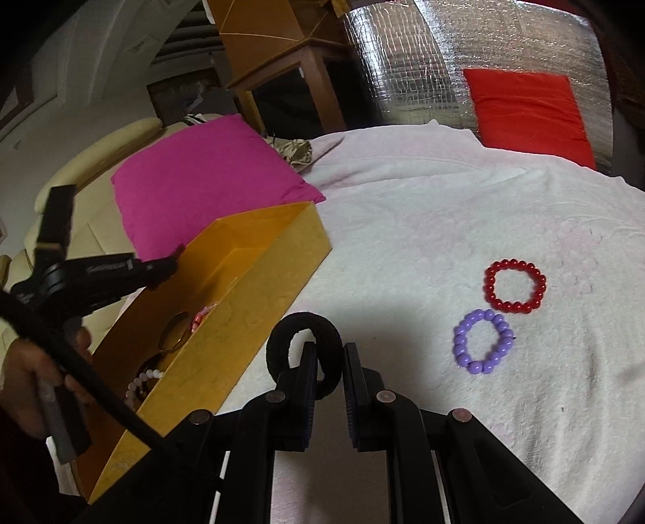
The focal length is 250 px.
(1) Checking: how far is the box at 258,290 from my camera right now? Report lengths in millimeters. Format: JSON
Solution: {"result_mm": 201}
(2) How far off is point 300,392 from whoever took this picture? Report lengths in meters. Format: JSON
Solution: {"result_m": 0.083}
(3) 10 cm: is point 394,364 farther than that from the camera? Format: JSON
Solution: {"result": true}
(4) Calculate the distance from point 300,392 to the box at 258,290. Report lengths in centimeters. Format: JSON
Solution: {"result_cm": 13.1}
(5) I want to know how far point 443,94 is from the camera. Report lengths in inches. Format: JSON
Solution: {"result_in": 24.5}
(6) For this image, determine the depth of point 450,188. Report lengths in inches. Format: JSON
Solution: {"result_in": 13.4}
